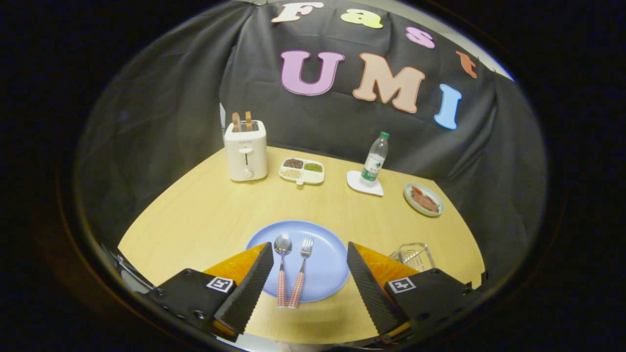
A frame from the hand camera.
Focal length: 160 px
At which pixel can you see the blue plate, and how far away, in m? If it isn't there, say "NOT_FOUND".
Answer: 332,264, 0.276 meters
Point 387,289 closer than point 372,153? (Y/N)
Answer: Y
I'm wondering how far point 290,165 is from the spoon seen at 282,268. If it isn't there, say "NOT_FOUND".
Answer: 0.439 meters
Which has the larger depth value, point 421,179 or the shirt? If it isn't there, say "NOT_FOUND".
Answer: NOT_FOUND
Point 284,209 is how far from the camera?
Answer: 0.412 meters
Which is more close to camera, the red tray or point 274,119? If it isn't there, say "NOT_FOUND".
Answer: NOT_FOUND
